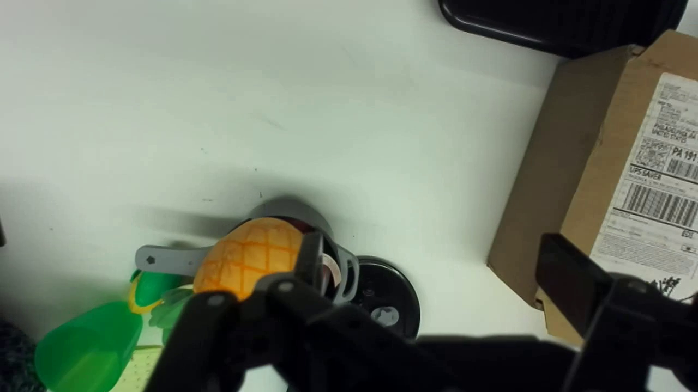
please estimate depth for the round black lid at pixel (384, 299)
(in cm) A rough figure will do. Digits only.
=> 44
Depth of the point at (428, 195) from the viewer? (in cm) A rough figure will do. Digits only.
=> 45
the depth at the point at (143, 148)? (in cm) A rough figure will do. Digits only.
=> 42
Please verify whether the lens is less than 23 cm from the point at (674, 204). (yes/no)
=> no
